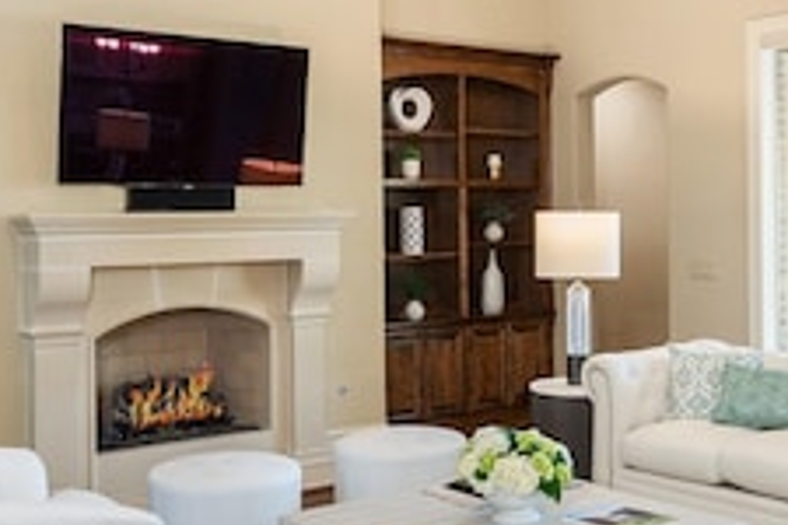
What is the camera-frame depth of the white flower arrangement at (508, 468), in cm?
388.1
